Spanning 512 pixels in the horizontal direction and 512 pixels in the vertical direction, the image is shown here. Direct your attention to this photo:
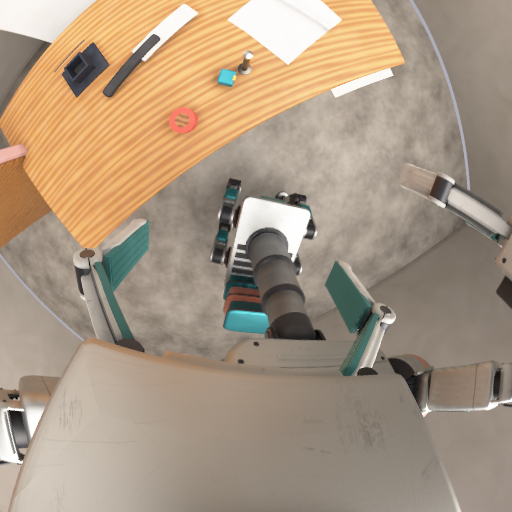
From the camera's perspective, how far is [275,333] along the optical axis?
0.553 meters

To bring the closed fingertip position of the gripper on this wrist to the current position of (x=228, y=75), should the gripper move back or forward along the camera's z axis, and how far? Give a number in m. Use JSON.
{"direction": "forward", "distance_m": 0.277}

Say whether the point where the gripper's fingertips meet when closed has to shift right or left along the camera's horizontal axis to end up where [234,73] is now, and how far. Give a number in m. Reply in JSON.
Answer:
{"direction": "left", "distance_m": 0.043}

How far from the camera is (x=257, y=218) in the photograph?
37.95 inches

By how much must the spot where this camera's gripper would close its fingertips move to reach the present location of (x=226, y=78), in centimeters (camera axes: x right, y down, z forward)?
(-6.3, -43.8, 28.1)

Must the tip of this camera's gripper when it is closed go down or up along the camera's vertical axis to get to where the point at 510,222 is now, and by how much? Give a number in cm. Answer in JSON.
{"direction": "up", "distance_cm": 2.5}

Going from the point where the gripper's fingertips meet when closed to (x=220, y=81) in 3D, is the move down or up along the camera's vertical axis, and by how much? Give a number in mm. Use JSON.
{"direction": "up", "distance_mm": 431}

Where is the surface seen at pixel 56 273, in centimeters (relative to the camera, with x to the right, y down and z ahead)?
(-184.6, 16.2, 158.1)

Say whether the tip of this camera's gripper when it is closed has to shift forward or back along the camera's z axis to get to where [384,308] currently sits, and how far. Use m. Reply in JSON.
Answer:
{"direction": "back", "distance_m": 0.047}

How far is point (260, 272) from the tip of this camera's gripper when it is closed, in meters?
0.638

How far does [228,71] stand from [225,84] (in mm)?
37

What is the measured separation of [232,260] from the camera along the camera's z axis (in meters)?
1.057

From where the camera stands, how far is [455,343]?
115.6 centimetres

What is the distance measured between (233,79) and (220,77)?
33mm

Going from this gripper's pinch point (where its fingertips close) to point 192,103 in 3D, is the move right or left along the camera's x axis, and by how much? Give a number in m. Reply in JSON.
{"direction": "left", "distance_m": 0.159}

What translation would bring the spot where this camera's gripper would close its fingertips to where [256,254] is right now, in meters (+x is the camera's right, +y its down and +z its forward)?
(0.012, -0.005, 0.715)

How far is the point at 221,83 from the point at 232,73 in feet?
0.128

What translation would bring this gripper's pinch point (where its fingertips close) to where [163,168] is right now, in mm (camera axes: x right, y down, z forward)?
(-253, -248, 419)

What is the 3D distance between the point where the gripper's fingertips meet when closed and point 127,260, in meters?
0.082

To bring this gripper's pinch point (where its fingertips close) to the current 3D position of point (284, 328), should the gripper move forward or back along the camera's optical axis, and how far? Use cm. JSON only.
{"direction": "forward", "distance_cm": 39.3}
